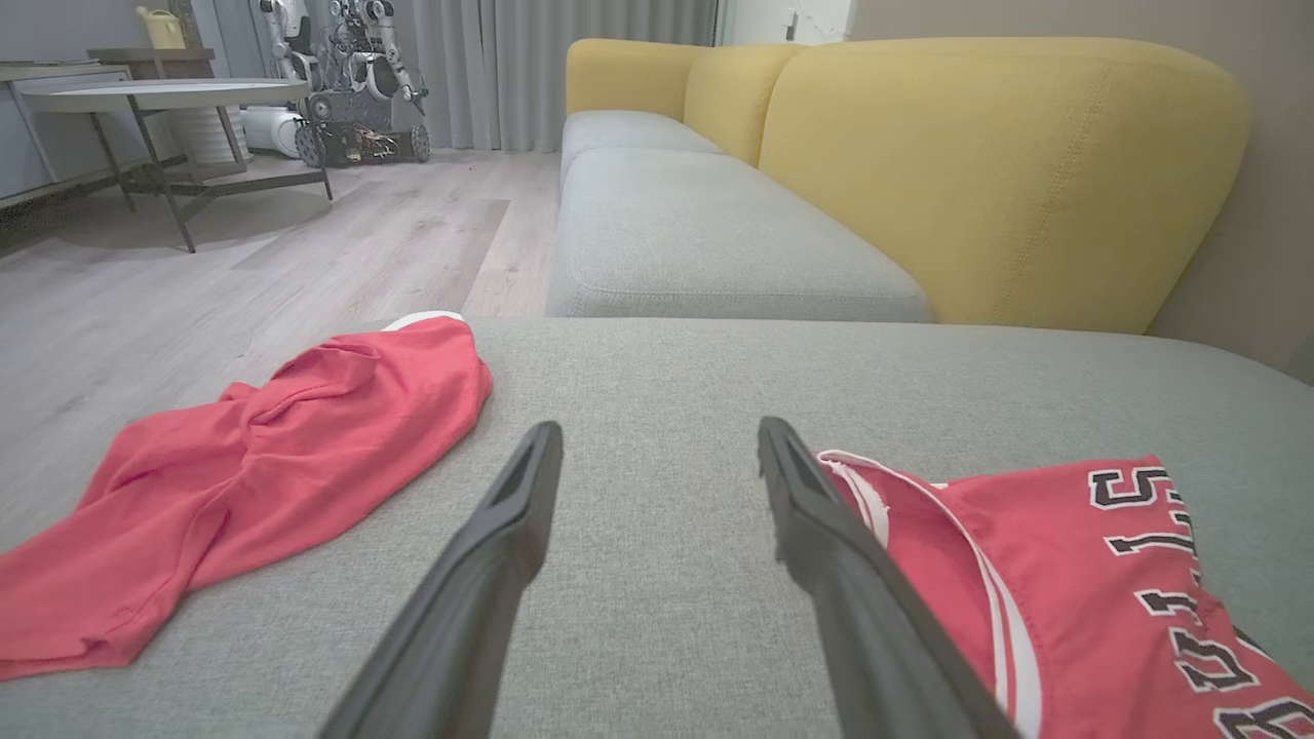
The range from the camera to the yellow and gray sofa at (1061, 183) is 0.604 metres.
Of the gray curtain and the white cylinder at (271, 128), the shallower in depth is the white cylinder.
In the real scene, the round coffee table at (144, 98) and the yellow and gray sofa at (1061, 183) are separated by 2.187 metres, point to point.
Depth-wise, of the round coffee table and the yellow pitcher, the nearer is the round coffee table.
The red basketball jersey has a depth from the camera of 0.216 metres.
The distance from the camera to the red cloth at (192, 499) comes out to 0.237 metres.
